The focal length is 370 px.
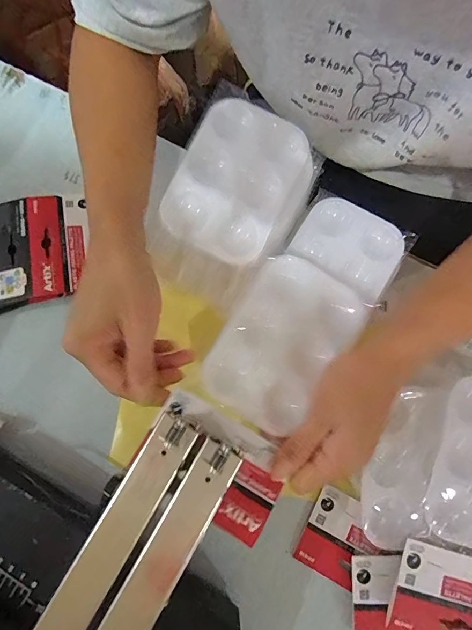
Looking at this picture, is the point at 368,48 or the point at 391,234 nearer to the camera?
the point at 368,48

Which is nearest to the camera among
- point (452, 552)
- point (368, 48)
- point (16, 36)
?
point (368, 48)

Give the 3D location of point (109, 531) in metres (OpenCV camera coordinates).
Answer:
(-0.073, 0.124, 0.212)

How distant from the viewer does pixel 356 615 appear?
0.284m

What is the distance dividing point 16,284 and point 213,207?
0.642 feet

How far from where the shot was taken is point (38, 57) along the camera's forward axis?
783 mm

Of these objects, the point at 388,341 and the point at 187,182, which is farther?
the point at 187,182

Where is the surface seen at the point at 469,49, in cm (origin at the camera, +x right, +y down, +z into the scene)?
(13.9, -15.8, 22.0)

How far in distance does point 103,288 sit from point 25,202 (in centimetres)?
19.0

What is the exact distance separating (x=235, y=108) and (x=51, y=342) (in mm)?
260

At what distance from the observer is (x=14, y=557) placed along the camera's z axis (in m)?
0.263

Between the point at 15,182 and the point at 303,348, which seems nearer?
the point at 303,348

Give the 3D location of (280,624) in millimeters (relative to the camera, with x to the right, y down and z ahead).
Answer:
(35, 242, 290)

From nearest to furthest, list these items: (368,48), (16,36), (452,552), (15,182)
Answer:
(368,48)
(452,552)
(15,182)
(16,36)

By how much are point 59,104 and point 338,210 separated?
1.075 feet

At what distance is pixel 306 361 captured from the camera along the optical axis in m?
0.271

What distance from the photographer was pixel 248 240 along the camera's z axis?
28.4cm

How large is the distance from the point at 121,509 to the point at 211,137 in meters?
0.270

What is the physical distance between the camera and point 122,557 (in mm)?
210

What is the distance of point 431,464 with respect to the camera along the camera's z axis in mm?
284

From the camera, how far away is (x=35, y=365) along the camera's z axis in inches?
13.42

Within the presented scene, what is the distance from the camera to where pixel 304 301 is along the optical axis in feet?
0.929

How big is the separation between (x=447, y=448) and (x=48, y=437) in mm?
330
